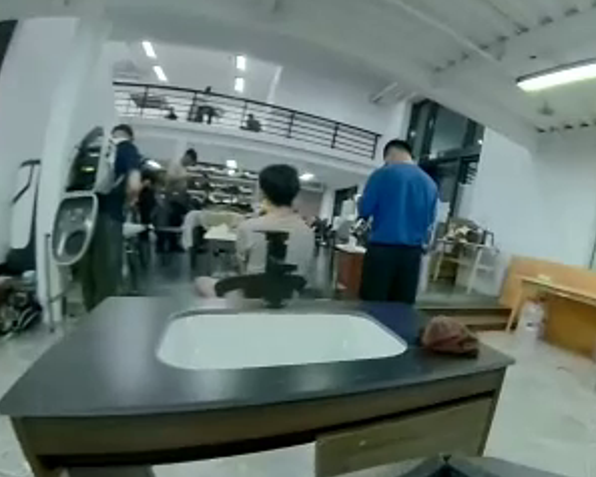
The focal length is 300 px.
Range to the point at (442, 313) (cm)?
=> 310.0 centimetres.
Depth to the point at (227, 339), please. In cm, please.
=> 67.5 centimetres.
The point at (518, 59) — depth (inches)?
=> 88.5 inches.
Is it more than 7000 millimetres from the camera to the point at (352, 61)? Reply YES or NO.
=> NO.
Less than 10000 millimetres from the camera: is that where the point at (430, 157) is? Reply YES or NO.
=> YES.
